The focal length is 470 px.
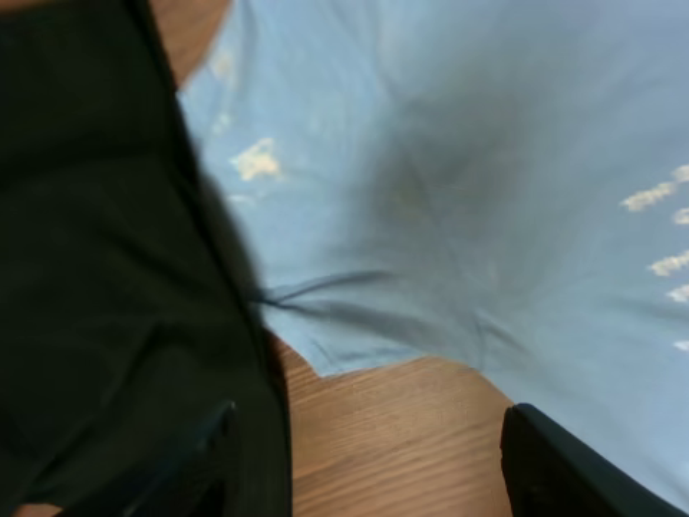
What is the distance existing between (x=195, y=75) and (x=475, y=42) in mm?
137

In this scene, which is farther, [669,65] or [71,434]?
[71,434]

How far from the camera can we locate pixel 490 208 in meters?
0.239

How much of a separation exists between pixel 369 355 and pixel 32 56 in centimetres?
23.8

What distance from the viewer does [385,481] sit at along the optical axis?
315 millimetres

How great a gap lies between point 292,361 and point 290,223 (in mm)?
88

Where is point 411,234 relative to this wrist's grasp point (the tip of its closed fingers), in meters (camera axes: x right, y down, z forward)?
(0.031, -0.047, 0.155)

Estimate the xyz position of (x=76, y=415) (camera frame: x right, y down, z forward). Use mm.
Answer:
(-172, 101, 309)

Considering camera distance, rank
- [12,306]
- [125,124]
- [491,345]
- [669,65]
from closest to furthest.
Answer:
[669,65] < [125,124] < [491,345] < [12,306]

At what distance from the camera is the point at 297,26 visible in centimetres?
22.1

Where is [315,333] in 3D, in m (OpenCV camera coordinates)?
(-0.017, 0.045, 0.280)

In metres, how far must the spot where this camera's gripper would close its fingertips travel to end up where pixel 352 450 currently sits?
0.233

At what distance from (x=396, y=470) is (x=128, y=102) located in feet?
0.895

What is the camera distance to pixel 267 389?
29.1 cm

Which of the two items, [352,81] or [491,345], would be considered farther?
[491,345]

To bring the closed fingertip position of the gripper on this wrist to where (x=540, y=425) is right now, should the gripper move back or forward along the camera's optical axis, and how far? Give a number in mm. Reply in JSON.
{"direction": "back", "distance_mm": 17}

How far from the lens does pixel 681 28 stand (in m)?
0.197

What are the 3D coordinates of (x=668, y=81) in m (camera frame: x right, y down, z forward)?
(0.150, -0.082, 0.205)

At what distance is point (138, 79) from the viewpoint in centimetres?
23.8

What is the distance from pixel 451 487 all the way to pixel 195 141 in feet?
0.885

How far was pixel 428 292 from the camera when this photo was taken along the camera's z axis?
261mm

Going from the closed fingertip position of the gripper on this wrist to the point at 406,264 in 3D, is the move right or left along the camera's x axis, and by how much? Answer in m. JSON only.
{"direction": "right", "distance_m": 0.029}

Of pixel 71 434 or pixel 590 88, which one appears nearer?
pixel 590 88

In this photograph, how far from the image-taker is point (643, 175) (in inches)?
8.74

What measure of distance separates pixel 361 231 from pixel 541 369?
0.136m

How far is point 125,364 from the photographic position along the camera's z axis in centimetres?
29.5

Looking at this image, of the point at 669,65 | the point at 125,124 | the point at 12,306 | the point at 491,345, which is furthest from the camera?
the point at 12,306
